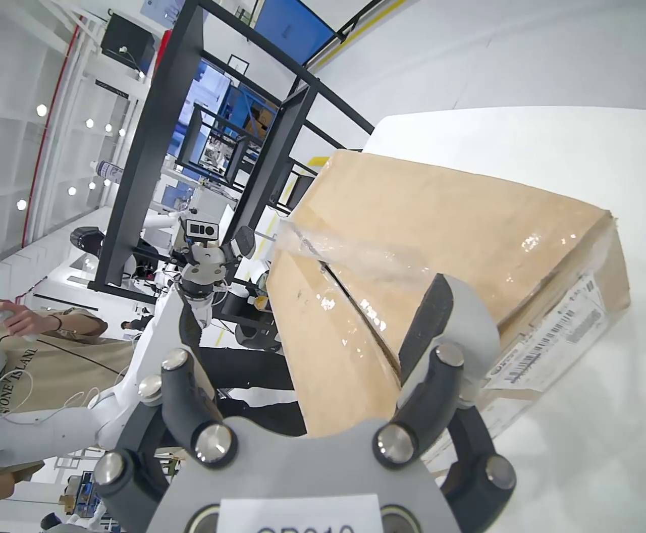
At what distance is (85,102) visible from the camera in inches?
148.90

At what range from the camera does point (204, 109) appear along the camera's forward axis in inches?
50.98

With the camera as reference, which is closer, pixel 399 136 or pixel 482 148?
pixel 482 148

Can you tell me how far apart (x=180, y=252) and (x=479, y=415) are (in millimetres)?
406

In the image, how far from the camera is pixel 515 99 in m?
0.906

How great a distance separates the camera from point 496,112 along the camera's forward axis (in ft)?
1.088

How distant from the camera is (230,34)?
2.702 meters

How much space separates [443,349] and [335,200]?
251 millimetres

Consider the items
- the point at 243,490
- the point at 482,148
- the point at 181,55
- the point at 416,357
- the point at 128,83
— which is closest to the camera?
the point at 243,490

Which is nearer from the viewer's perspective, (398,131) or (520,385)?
(520,385)

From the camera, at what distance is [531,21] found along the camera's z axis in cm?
91.8

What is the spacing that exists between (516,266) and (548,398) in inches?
6.90

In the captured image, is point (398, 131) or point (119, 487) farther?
point (398, 131)

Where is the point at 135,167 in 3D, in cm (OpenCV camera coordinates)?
(-42.3, -22.6, 57.2)

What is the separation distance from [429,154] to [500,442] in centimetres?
41.7

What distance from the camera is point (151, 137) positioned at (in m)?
0.596

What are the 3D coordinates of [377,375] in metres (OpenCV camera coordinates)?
(0.043, 0.076, 0.163)

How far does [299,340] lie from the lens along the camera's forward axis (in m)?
0.264

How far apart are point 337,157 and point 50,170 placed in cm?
557.0

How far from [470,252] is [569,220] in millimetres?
48

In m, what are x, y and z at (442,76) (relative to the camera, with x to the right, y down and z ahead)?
(0.724, -1.029, 1.283)

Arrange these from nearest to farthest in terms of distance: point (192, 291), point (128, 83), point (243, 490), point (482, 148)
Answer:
point (243, 490)
point (482, 148)
point (192, 291)
point (128, 83)

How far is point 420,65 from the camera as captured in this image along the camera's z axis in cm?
147.9
